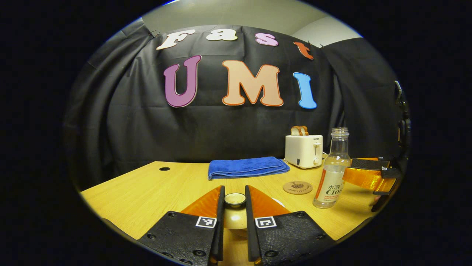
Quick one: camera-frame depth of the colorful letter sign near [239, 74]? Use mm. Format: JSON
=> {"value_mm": 565}
